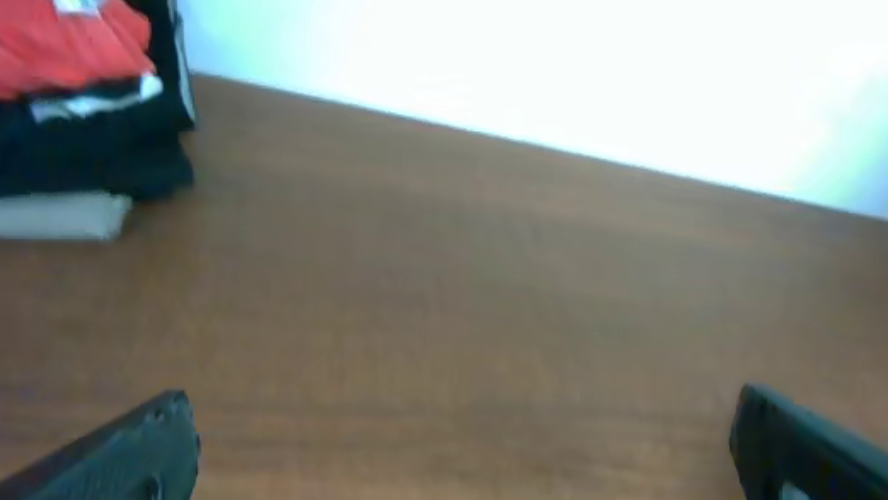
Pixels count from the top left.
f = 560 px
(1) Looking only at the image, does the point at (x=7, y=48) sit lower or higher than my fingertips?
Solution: higher
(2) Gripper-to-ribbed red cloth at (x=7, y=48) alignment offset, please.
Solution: left: 282 mm, up: 20 mm
